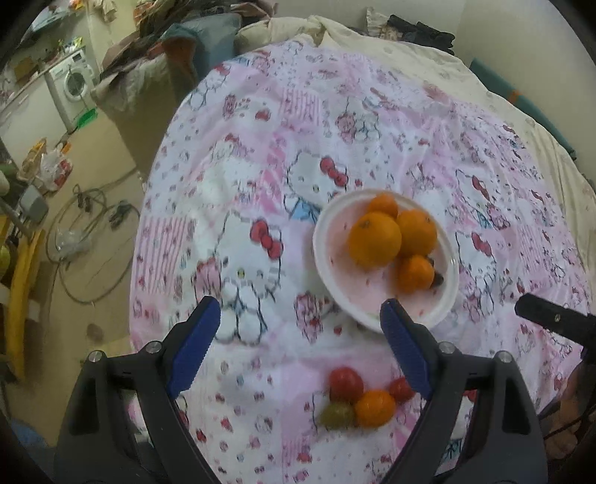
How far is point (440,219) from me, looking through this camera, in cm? ~30.8 cm
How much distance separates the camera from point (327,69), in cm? ~46.6 cm
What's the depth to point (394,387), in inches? ~7.2 in
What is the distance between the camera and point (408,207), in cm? ~29.9 cm
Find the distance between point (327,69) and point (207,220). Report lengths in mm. ~496 mm
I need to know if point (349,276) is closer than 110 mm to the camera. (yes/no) no
